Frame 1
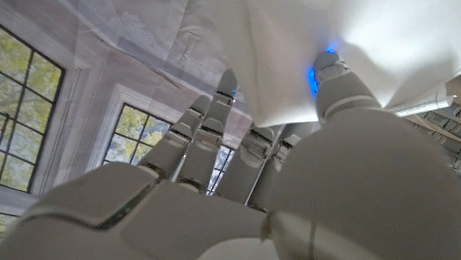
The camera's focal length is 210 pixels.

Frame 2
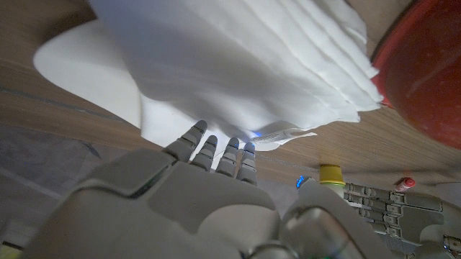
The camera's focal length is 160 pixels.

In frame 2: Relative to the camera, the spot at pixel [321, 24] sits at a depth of 0.085 meters.
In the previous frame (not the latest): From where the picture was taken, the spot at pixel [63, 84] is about 0.453 meters away.
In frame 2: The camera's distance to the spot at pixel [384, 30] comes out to 0.093 meters.
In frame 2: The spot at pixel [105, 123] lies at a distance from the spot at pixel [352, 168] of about 0.524 meters.
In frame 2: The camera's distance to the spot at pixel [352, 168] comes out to 0.365 meters.
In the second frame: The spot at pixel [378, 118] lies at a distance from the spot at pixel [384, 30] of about 0.116 meters.
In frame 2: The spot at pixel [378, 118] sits 0.175 meters from the camera.
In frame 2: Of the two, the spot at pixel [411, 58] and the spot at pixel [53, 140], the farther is the spot at pixel [53, 140].
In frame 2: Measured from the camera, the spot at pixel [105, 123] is 0.304 meters away.
